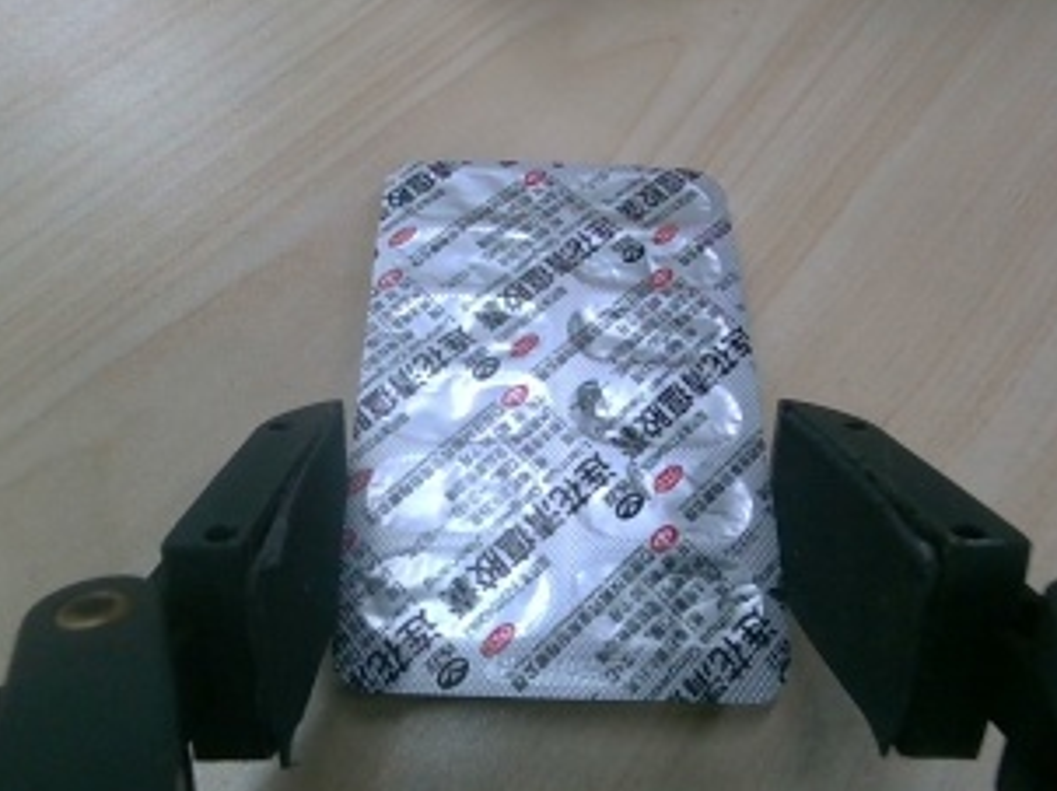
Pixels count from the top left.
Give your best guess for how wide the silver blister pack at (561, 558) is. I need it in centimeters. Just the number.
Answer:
5.0
